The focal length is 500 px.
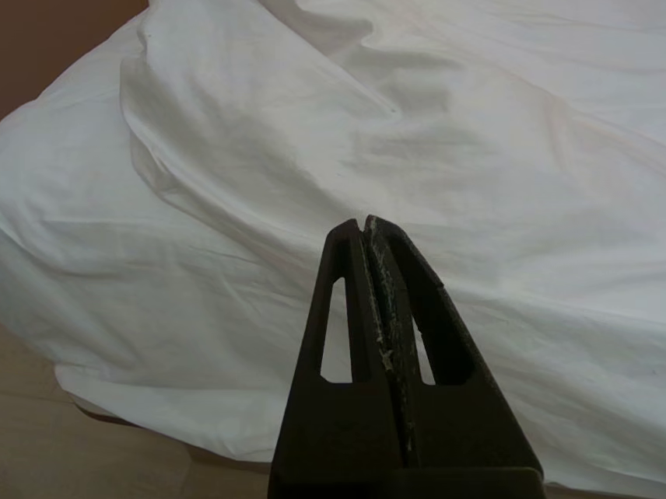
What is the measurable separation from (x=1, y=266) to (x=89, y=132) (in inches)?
6.30

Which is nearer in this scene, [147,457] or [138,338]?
[138,338]

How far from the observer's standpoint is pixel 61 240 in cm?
47.3

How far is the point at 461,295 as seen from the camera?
0.324 metres

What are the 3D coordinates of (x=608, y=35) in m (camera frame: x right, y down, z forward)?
(0.287, -0.224, 0.520)

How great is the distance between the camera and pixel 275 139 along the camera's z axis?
37.2 centimetres

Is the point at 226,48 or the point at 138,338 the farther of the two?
the point at 138,338

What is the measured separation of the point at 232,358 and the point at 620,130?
0.417 m

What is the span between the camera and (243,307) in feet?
1.506

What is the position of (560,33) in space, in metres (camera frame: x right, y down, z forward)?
(0.233, -0.220, 0.510)

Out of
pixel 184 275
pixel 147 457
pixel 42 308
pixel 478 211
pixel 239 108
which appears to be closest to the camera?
pixel 478 211

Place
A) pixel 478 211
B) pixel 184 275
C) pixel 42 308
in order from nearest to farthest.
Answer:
pixel 478 211
pixel 184 275
pixel 42 308

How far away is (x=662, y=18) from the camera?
648 millimetres

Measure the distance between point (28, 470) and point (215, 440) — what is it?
1.669 feet

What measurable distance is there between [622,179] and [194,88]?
13.00 inches

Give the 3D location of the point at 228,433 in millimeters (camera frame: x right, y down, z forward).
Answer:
(-112, 198, 540)

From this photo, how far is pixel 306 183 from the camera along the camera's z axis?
364 millimetres

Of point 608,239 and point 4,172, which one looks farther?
point 4,172

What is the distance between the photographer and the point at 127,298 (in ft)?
1.598

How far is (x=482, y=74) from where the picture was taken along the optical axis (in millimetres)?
350

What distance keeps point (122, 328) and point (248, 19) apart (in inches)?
12.51

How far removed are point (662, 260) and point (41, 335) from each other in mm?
601

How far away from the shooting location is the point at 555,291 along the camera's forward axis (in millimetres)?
324
